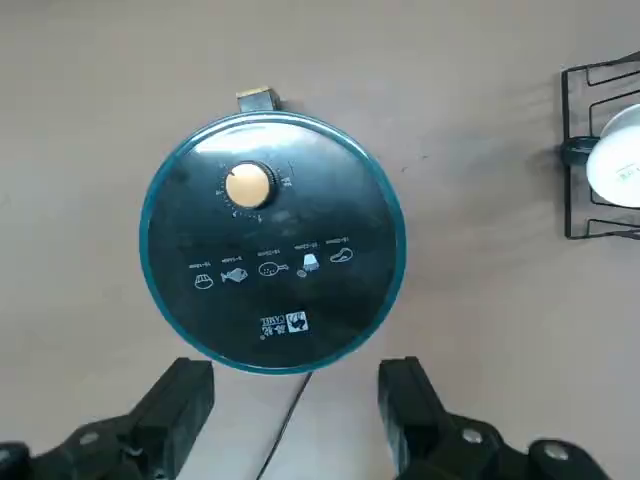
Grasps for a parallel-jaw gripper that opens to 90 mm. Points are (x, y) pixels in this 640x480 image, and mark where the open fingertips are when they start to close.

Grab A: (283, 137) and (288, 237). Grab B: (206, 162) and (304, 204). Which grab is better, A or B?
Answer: B

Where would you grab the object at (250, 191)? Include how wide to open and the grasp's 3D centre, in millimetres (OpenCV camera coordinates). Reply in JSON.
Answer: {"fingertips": [[249, 149], [261, 224]], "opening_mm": 55, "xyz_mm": [-50, -42, 286]}

